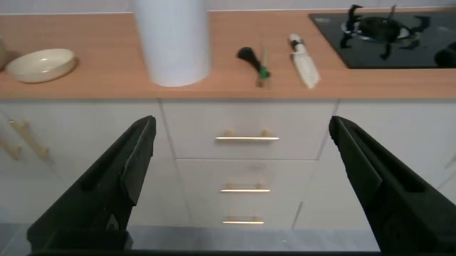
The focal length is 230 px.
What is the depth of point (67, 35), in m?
0.73
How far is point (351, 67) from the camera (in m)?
0.52
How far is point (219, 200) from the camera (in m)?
0.79
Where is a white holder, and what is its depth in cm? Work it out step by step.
Pixel: (173, 43)
Endpoints: (141, 44), (208, 39)
Span in pixels = sqrt((208 - 141)^2 + (44 - 39)^2) = 67 px
Actual span: about 13.0 cm
Depth = focal length * actual span / span in pixels = 230 * 13.0 / 67 = 44.6 cm
